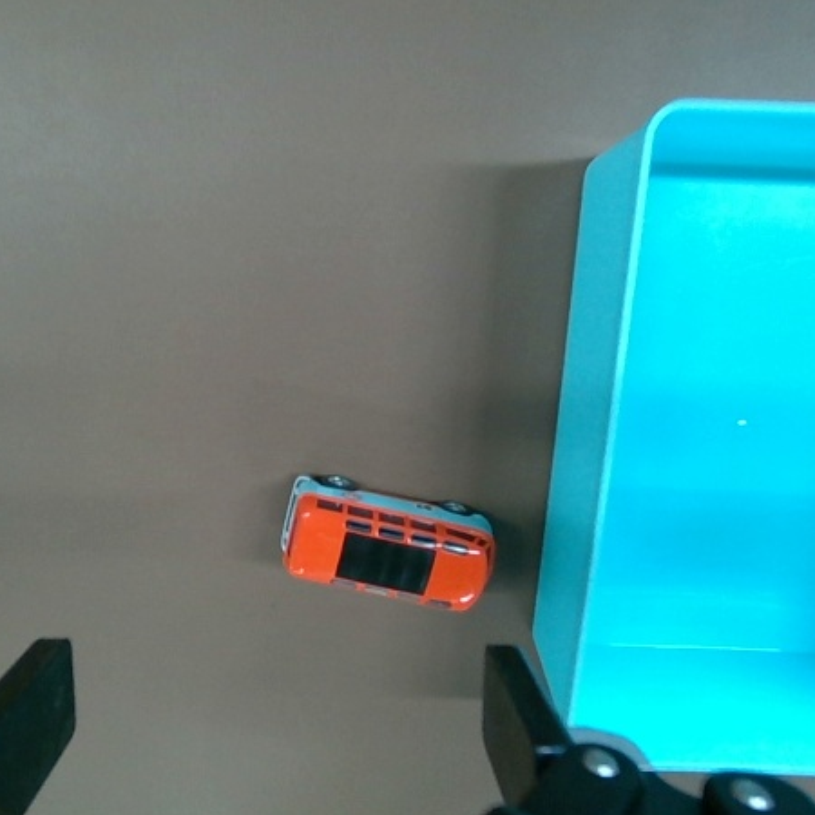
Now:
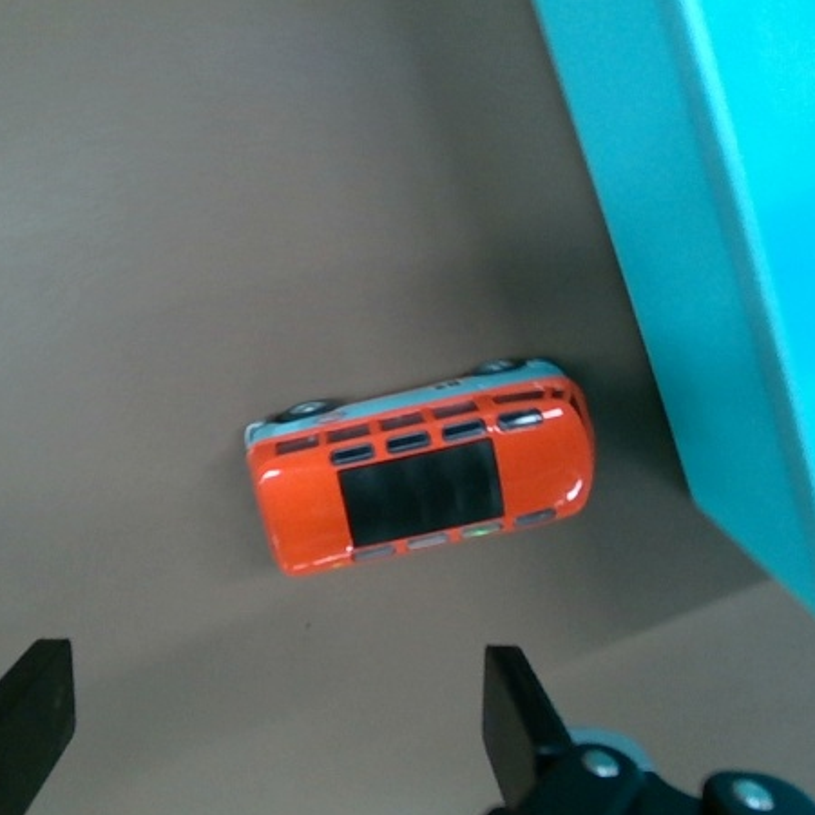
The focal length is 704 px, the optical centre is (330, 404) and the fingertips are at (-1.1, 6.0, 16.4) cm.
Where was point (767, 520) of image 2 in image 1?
[558, 660]
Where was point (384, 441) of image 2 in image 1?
[378, 526]
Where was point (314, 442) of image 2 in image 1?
[339, 508]
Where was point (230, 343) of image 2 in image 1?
[311, 423]
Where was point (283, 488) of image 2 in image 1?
[311, 526]
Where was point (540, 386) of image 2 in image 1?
[474, 533]
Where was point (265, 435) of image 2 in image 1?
[310, 489]
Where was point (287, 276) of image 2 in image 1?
[361, 400]
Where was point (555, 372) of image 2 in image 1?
[486, 526]
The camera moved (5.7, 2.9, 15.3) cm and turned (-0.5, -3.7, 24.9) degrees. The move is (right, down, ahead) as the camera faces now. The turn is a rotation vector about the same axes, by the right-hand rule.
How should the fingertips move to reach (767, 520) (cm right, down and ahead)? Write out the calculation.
Same point in image 1: (558, 660)
Lens distortion: small
Without the rotation = (558, 660) rotated by (0.5, 3.7, -24.9) degrees = (696, 528)
Parallax in x = 696 - 767 = -71 px
Pixels from centre = 696 - 330 = 366 px
Depth = (focal length * move right - pixels from centre * move ahead) / parallax = (704 * 5.7 - 366 * 15.3) / (-71) = (4012.8 - 5599.8) / (-71) = -1587 / (-71) = 22.4 cm
Right of the camera ≈ 14.1 cm
Down from the camera ≈ 3.7 cm
From the fingertips = (right, down, depth) - fingertips = (14.1, 3.7, 22.4) - (-1.1, 6.0, 16.4) = (15.2, -2.3, 6.0) cm
If I closed now, would that point be between the fingertips? no
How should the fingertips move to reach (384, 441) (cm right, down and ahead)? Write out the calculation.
Same point in image 1: (378, 526)
Lens distortion: small
Without the rotation = (378, 526) rotated by (0.5, 3.7, -24.9) degrees = (469, 479)
Parallax in x = 469 - 384 = 85 px
Pixels from centre = 469 - 330 = 139 px
Depth = (focal length * move right - pixels from centre * move ahead) / parallax = (704 * 5.7 - 139 * 15.3) / 85 = (4012.8 - 2126.7) / 85 = 1886.1 / 85 = 22.2 cm
Right of the camera = (x - centre x) * depth / focal length = (384 - 330) * 22.2 / 704 = 1.7 cm
Down from the camera = (y - centre y) * depth / focal length = (441 - 404) * 22.2 / 704 = 1.2 cm
From the fingertips = (right, down, depth) - fingertips = (1.7, 1.2, 22.2) - (-1.1, 6.0, 16.4) = (2.8, -4.8, 5.8) cm
If I closed now, would that point be between the fingertips? no
